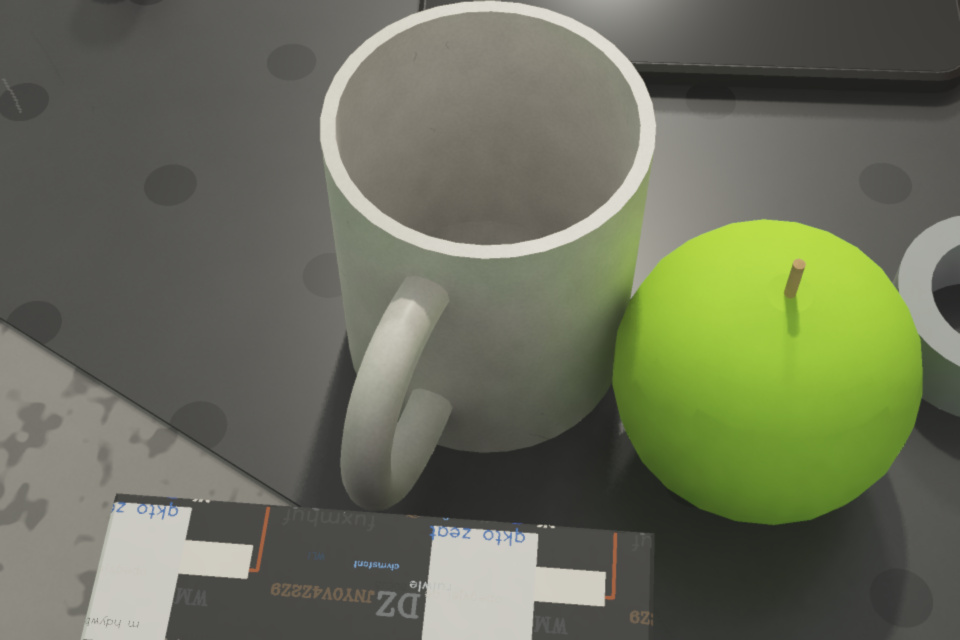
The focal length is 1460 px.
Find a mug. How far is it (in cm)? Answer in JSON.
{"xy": [480, 171], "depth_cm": 35.5}
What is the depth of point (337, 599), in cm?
25.2
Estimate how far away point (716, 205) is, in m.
0.380
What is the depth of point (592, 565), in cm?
25.6
